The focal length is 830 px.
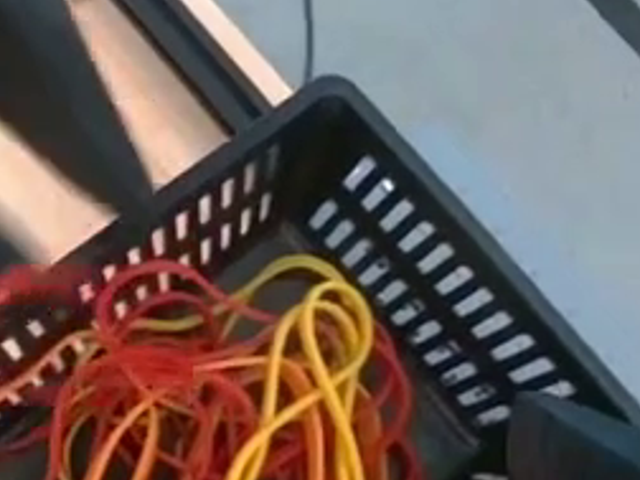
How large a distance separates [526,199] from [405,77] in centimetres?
27.9

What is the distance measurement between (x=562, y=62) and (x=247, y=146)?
139.3 centimetres

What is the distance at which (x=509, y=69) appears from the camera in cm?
145.8

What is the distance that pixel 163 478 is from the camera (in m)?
0.194

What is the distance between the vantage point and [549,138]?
143.1 centimetres

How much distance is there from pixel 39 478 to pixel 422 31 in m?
1.334

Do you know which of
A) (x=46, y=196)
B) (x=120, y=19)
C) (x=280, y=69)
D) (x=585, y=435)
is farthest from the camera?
(x=280, y=69)

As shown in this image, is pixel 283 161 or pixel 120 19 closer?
pixel 283 161

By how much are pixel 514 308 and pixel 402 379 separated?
0.034m

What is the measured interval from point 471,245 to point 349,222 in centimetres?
3.9

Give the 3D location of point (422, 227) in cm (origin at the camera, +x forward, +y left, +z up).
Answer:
(20.3, -2.4, 0.3)

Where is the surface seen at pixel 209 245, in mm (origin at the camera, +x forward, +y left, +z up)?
(214, 29, -1)

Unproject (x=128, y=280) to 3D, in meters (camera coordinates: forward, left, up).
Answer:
(0.187, 0.045, -0.009)

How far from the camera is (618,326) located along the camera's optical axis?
4.424ft

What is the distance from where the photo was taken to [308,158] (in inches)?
8.29

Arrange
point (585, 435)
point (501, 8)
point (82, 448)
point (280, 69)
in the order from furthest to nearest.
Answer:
point (501, 8) → point (280, 69) → point (82, 448) → point (585, 435)

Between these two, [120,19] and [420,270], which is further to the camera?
[120,19]

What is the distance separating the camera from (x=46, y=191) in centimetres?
36.4

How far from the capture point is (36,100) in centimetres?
15.0

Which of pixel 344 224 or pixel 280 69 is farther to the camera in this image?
pixel 280 69

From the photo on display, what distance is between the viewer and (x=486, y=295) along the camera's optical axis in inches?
7.91

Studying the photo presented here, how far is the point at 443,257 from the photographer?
204mm

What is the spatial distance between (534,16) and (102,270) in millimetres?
1442
